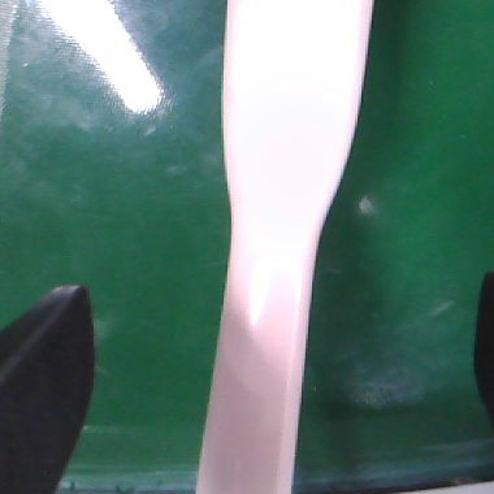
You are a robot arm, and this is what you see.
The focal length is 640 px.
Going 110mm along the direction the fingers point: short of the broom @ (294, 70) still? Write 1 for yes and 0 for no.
0
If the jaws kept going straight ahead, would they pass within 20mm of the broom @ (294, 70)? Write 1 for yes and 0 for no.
0
